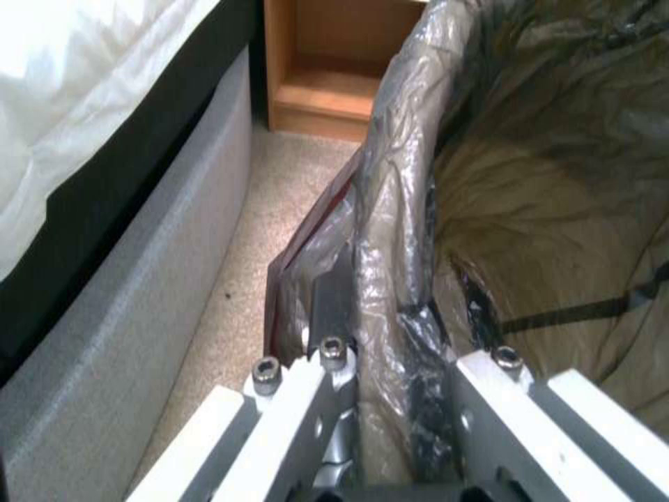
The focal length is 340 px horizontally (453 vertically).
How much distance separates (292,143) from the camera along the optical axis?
0.909 m

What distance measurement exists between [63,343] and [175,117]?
11.15 inches

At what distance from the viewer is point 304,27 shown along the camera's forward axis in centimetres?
106.0

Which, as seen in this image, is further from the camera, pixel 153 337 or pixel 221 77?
pixel 221 77

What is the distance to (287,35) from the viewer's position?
3.152ft

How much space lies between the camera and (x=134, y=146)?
1.332ft

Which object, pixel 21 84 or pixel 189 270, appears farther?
pixel 189 270

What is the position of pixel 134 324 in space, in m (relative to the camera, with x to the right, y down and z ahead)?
(-0.232, 0.063, 0.392)

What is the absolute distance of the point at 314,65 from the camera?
103.5 cm

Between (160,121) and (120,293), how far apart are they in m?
0.188

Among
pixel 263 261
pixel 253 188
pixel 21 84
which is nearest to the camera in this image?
pixel 21 84

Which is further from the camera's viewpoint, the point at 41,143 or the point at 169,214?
the point at 169,214

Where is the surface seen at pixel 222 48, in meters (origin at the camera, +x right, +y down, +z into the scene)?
(-0.215, -0.295, 0.653)

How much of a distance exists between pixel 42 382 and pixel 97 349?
4.9 centimetres

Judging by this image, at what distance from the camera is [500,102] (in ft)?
0.598

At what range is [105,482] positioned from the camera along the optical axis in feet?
1.244

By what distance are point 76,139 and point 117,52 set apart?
0.177ft

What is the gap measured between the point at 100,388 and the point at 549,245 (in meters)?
0.419

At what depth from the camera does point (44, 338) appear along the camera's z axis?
0.313m

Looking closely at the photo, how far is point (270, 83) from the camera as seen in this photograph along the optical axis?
873mm

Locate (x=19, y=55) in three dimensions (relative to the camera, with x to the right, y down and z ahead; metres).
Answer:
(-0.148, -0.069, 0.159)

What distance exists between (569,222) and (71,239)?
1.368 ft

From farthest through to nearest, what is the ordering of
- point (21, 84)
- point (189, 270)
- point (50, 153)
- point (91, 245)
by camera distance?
point (189, 270) → point (91, 245) → point (50, 153) → point (21, 84)
